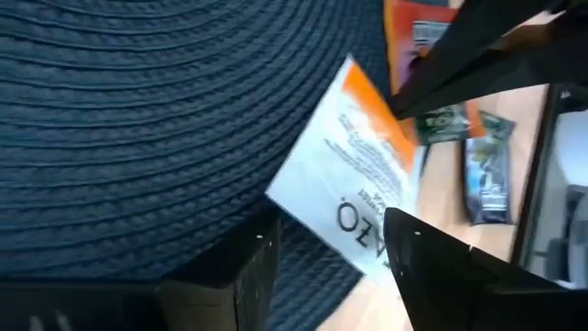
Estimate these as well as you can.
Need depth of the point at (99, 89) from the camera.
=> ~0.081 m.
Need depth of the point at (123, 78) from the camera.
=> ~0.084 m.
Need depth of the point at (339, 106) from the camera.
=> ~0.126 m.
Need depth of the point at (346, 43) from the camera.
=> ~0.133 m.
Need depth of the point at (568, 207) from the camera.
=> ~1.250 m.
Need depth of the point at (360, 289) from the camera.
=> ~0.134 m.
